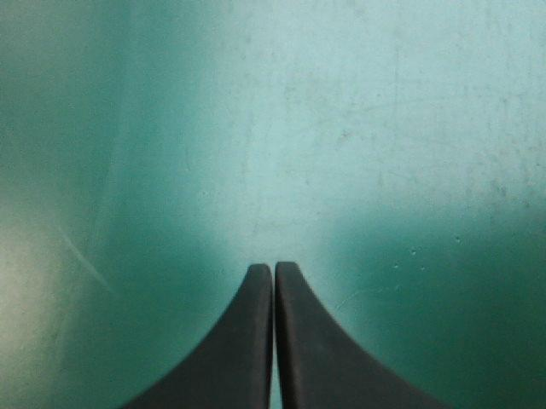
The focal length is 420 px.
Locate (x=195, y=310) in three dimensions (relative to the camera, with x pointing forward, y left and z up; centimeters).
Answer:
(22.5, 3.9, -6.8)

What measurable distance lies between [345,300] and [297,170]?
0.080 m

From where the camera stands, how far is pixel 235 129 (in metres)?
0.241

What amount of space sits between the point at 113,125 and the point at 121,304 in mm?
94

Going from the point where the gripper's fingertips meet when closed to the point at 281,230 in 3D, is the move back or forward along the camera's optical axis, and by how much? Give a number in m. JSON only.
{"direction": "forward", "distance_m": 0.120}

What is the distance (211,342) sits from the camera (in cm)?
7.8

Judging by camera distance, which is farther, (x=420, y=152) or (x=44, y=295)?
(x=420, y=152)

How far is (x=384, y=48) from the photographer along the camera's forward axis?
26.8 cm

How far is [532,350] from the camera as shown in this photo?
0.265m

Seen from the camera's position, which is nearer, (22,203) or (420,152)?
(22,203)

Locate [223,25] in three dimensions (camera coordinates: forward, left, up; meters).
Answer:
(0.246, 0.026, 0.092)

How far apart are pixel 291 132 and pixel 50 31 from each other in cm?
14.0

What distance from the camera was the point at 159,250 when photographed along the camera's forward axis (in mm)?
224

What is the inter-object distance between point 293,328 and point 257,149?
6.58 inches

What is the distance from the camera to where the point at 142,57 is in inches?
9.22

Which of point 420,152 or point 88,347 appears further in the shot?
point 420,152

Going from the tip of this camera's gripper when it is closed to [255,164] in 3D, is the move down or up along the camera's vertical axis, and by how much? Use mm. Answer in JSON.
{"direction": "up", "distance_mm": 42}

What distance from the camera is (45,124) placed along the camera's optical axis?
0.220 meters

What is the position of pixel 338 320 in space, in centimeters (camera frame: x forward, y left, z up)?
(24.2, -3.9, -7.9)

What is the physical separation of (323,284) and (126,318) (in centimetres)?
10.8

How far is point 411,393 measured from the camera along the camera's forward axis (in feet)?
0.200

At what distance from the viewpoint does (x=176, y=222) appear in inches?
8.97

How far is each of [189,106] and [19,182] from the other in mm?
95

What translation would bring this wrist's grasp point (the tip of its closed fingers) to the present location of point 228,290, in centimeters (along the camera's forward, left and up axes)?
(11.0, 2.4, -2.7)

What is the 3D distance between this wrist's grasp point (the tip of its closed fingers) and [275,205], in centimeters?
12.2
